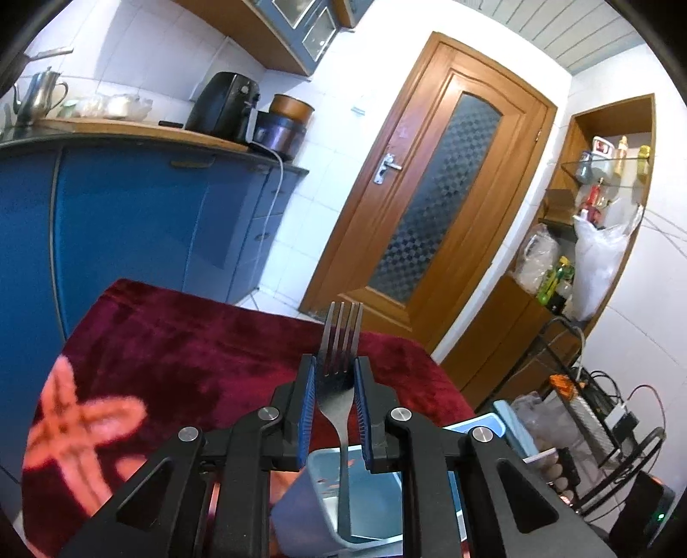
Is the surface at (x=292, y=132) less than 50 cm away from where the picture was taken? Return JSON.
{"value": false}
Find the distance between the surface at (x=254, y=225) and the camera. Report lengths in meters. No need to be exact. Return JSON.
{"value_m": 1.12}
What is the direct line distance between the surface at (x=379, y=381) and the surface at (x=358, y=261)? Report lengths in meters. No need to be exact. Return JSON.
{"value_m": 1.12}
